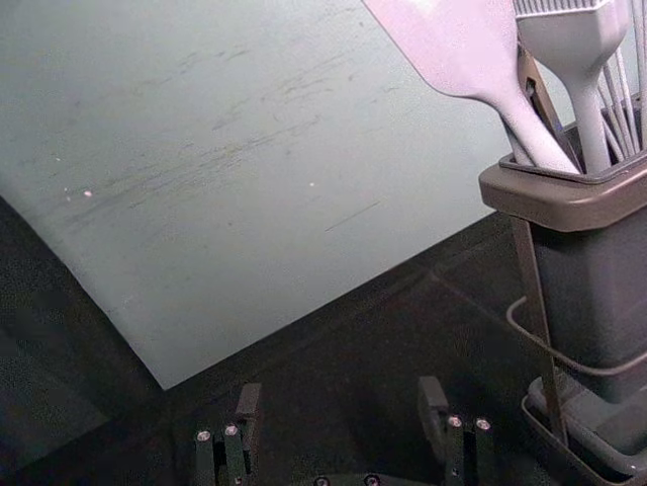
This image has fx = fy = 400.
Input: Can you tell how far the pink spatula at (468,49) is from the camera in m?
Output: 0.140m.
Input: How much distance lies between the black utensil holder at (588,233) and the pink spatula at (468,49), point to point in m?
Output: 0.080m.
